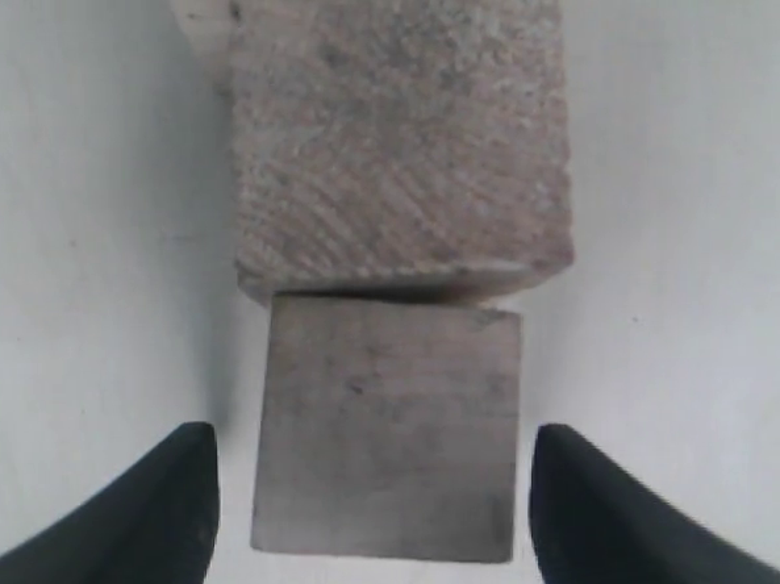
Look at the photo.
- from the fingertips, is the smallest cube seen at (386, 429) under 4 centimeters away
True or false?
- True
